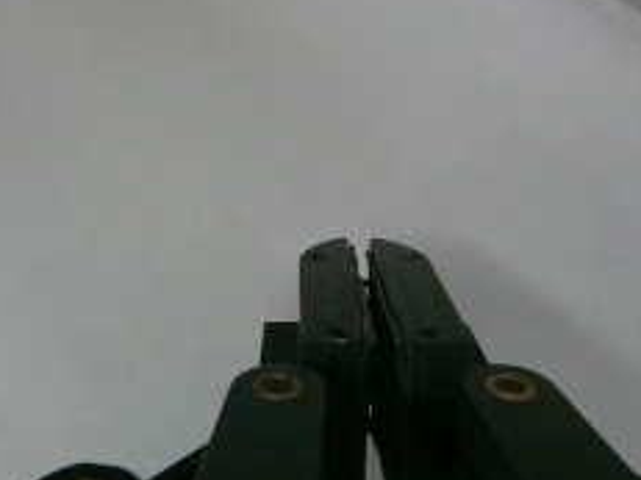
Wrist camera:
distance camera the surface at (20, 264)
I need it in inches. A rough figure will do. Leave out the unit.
5
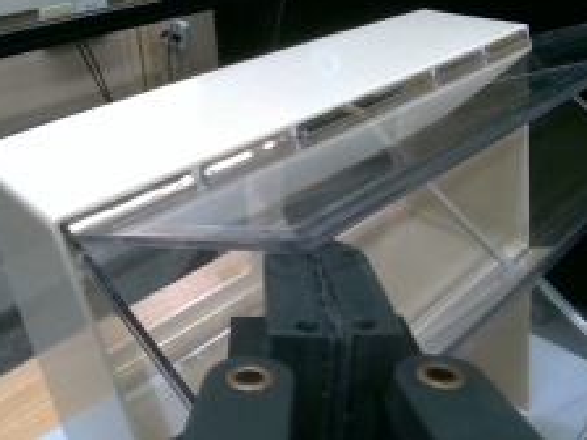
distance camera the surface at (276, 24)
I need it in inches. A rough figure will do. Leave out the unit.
51
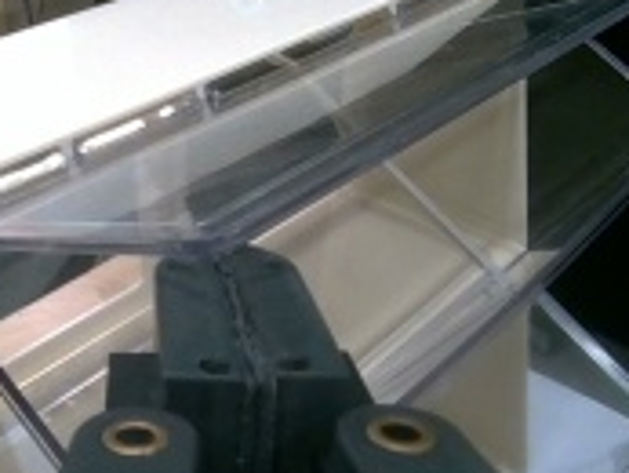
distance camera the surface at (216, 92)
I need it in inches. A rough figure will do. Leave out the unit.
8
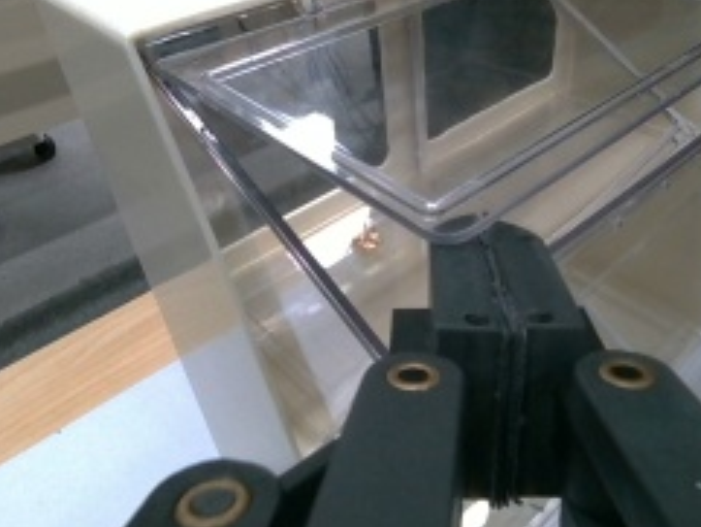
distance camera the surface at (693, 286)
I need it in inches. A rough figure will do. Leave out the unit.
14
